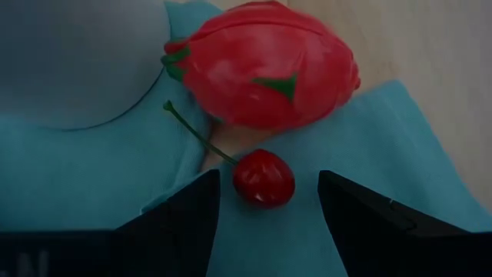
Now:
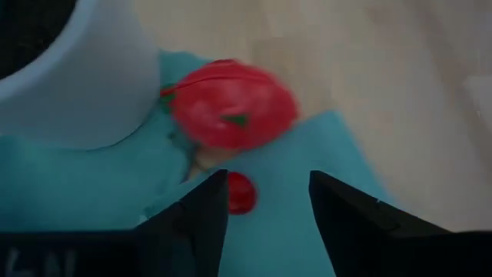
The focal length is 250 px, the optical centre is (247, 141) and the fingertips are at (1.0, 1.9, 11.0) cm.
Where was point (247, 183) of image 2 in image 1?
[285, 171]
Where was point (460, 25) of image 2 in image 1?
out of view
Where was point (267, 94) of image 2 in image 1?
[321, 48]
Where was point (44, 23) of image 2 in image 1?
out of view
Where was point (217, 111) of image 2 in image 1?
[248, 73]
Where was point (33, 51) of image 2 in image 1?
out of view
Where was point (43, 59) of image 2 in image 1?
out of view
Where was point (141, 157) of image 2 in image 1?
[141, 138]
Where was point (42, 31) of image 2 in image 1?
out of view
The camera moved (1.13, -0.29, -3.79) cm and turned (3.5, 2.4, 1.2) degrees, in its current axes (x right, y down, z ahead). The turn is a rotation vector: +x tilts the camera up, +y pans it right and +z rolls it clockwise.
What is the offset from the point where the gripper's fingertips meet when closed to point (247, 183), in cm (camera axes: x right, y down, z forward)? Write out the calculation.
Same point in image 1: (285, 171)
Lens distortion: small
Corrected for the turn = (285, 171) rotated by (-3.5, -2.4, -1.2) degrees = (275, 186)
Disparity in x = 275 - 247 = 28 px
Pixels from centre = 275 - 247 = 28 px
Depth = (focal length * move right - pixels from centre * move ahead) / disparity = (250 * 1.13 - 28 * (-3.79)) / 28 = (282.5 - (-106.12)) / 28 = 388.62 / 28 = 13.9 cm
Right of the camera = (x - centre x) * depth / focal length = (247 - 247) * 13.9 / 250 = 0.0 cm
Down from the camera = (y - centre y) * depth / focal length = (183 - 141) * 13.9 / 250 = 2.3 cm
Offset = (right, down, depth) - fingertips = (0.0, 2.3, 13.9) - (1.0, 1.9, 11.0) = (-1.0, 0.4, 2.9) cm
Would the fingertips close on that exact spot? no
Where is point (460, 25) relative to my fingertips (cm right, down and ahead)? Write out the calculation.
Same point in image 1: out of view, so can't triangulate
Depth: about 18.3 cm
Right of the camera: about 15.7 cm
Down from the camera: about -8.6 cm
Offset = (right, down, depth) - fingertips = (15.7, -8.6, 18.3) - (1.0, 1.9, 11.0) = (14.7, -10.5, 7.3) cm
Would the fingertips close on that exact spot? no
